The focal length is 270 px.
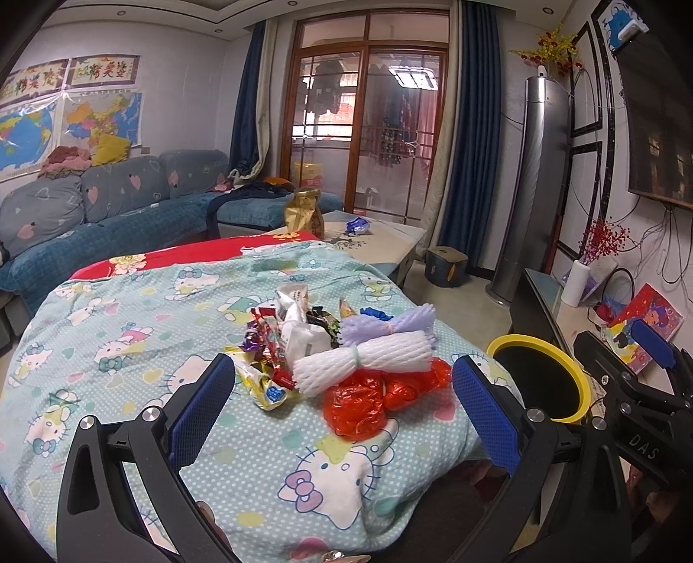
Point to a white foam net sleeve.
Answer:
[364,361]

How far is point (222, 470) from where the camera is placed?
17.7 centimetres

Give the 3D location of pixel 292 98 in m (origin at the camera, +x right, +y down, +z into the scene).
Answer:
(-0.585, -2.075, 2.393)

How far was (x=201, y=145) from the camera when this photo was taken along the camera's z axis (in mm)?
2645

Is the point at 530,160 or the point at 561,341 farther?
the point at 530,160

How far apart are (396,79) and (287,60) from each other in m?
1.227

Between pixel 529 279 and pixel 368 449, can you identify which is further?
pixel 529 279

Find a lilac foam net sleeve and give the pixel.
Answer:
(390, 325)

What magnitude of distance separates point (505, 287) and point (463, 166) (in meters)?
1.001

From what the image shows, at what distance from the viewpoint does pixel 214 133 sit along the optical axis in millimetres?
2744

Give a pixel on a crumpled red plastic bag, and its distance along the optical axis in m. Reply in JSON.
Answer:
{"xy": [359, 402], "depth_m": 0.234}

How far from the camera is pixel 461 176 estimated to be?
6.109ft

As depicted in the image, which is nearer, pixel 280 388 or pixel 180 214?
pixel 280 388

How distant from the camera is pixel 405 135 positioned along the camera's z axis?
2.250 metres

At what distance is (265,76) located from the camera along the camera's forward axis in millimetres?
2121

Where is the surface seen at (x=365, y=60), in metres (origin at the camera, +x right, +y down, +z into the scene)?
(0.211, -2.244, 1.963)

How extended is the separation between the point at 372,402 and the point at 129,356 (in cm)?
33.0

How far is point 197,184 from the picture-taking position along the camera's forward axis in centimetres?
245.0

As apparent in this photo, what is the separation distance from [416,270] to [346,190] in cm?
109.2

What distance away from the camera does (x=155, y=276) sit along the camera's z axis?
457mm

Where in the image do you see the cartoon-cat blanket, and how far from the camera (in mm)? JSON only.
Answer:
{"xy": [143, 328], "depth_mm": 327}
